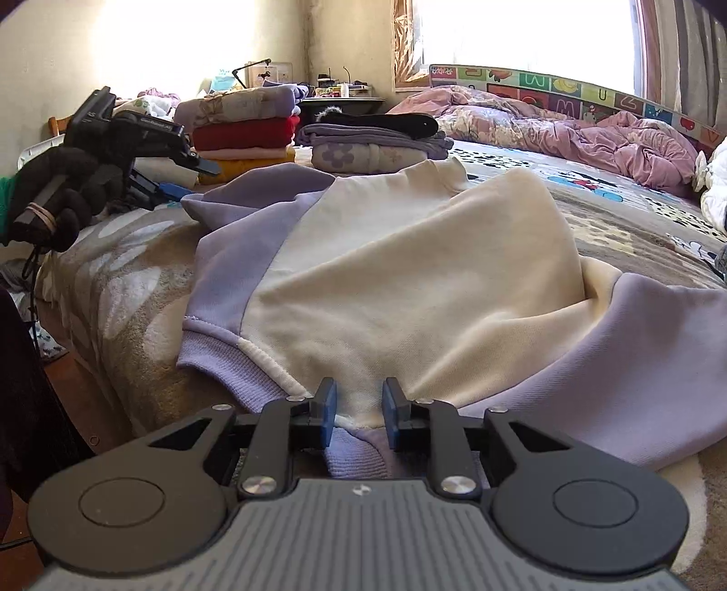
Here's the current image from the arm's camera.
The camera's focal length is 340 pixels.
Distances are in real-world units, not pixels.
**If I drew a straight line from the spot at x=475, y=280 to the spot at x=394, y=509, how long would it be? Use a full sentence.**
A straight line from the spot at x=475, y=280 to the spot at x=394, y=509 would be 0.184m long.

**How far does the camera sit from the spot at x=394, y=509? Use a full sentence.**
The z-distance from the camera to the spot at x=394, y=509 is 0.051m.

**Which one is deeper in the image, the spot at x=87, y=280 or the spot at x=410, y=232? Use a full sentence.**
Of the spot at x=410, y=232 and the spot at x=87, y=280, the one with the larger depth is the spot at x=87, y=280.

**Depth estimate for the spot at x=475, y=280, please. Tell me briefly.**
Measured from the camera, the spot at x=475, y=280 is 0.213m away.

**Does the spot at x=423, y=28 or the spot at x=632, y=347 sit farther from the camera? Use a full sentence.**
Checking the spot at x=423, y=28 against the spot at x=632, y=347, the farther from the camera turns out to be the spot at x=423, y=28.

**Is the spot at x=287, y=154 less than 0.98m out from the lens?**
yes

